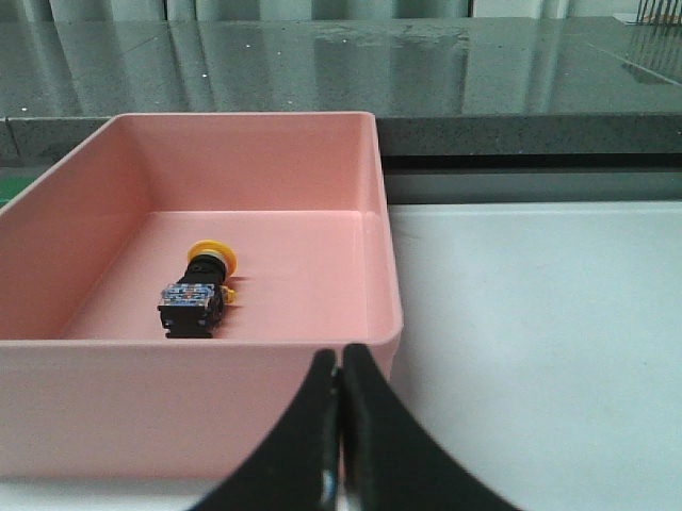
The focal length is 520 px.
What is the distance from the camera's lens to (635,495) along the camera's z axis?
0.880ft

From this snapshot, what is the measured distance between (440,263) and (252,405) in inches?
10.15

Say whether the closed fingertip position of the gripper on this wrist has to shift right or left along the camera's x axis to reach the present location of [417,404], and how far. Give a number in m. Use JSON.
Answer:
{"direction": "right", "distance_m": 0.046}

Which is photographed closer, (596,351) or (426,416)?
(426,416)

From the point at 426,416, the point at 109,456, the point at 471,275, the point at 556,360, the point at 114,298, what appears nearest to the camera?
the point at 109,456

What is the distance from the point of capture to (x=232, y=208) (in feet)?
1.76

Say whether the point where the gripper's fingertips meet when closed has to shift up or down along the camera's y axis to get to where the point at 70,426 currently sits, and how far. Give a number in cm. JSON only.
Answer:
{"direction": "down", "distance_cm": 5.5}

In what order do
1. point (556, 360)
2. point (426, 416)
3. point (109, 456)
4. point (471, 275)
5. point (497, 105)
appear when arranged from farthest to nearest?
point (497, 105)
point (471, 275)
point (556, 360)
point (426, 416)
point (109, 456)

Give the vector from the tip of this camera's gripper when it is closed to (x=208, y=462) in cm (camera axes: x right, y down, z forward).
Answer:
(-6.8, 7.9, 15.2)

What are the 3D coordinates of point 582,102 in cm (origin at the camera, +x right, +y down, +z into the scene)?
(24.7, -14.2, 53.3)

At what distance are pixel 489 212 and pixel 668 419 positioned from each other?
26.9cm

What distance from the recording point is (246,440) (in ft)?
0.84

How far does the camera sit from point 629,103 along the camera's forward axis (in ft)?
1.73

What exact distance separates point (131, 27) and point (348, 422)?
3.433 ft

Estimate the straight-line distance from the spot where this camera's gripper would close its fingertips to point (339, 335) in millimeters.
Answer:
258

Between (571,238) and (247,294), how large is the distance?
30.2 cm

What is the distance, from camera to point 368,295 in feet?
1.28

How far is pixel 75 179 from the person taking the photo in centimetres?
40.9

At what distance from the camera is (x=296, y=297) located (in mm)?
411

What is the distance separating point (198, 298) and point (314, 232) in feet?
0.53

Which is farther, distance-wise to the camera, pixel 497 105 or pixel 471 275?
pixel 497 105

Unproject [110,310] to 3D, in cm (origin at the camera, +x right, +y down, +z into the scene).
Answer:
(-17.2, 5.1, 39.9)

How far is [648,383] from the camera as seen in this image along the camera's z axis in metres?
0.34

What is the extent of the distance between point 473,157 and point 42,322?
40.5cm

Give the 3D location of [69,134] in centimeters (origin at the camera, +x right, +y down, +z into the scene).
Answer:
(-26.0, -10.5, 51.3)

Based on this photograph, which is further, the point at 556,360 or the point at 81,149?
the point at 81,149

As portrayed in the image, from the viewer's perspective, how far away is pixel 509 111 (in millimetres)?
511
